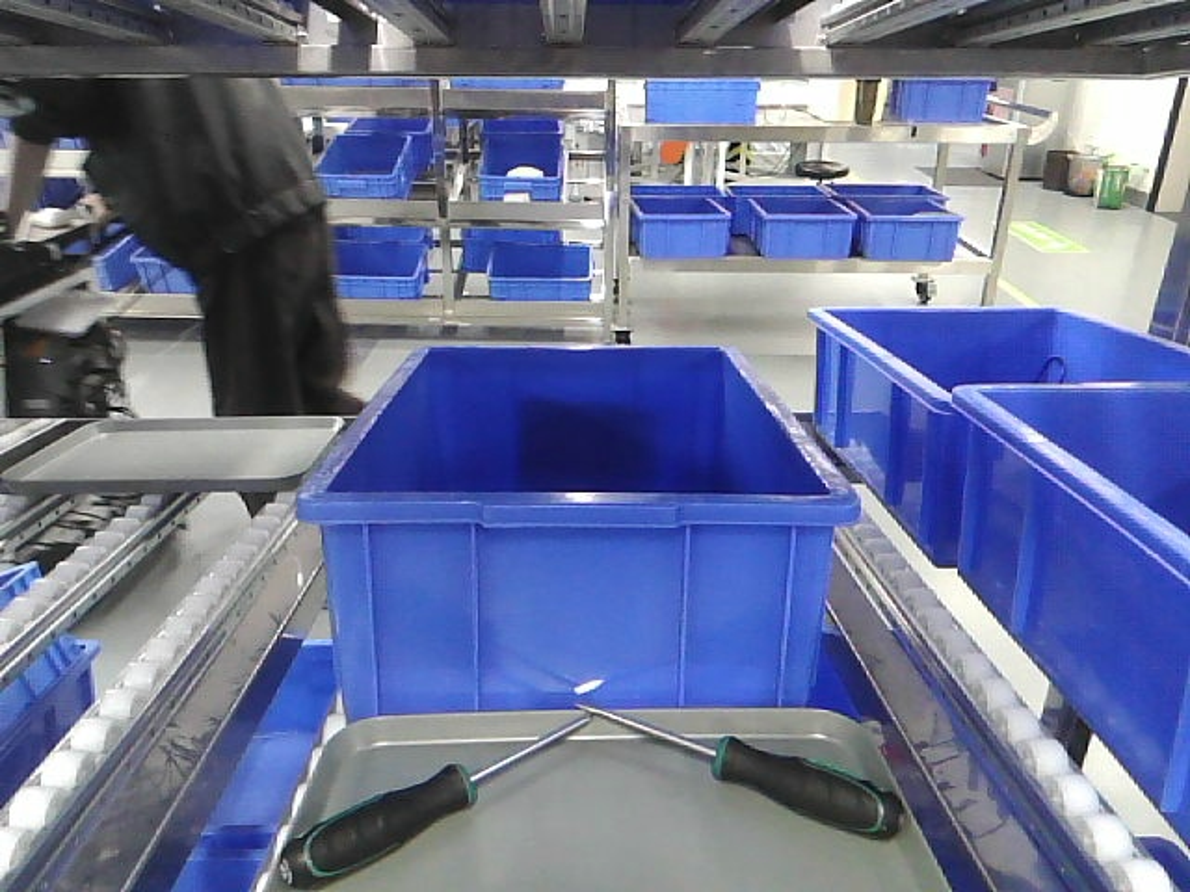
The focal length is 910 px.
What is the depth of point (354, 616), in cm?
59.8
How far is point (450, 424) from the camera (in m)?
1.021
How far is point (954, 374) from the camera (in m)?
1.264
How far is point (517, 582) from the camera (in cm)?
59.4
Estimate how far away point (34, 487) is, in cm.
105.1
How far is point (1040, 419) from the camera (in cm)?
79.2
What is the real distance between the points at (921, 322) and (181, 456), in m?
0.997
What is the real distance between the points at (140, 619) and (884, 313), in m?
1.844
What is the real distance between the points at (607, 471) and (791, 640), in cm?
46.0
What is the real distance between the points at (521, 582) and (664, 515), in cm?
10.7
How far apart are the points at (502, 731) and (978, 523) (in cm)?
44.6
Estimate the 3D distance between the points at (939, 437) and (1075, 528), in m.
0.231
